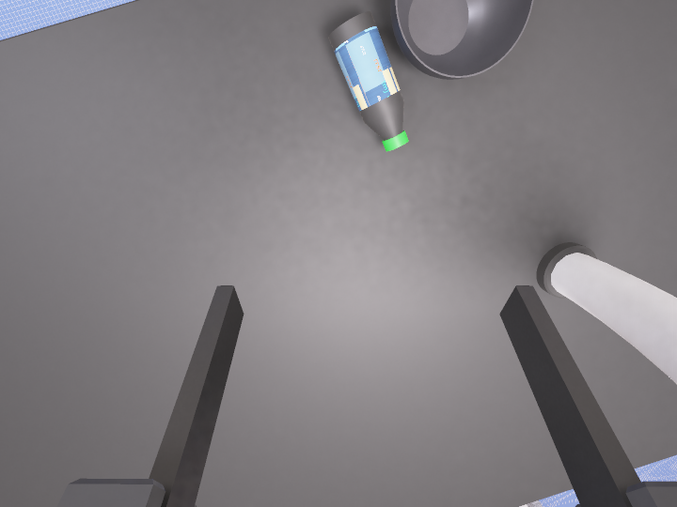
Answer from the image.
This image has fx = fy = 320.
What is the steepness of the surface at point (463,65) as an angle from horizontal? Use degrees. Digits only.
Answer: 55
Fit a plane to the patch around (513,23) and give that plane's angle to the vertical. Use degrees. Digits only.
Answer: 10
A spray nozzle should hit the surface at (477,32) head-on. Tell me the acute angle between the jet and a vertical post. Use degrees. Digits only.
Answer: 43
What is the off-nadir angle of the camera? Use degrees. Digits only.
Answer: 21
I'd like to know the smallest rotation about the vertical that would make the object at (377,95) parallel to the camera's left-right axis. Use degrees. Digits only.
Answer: 64
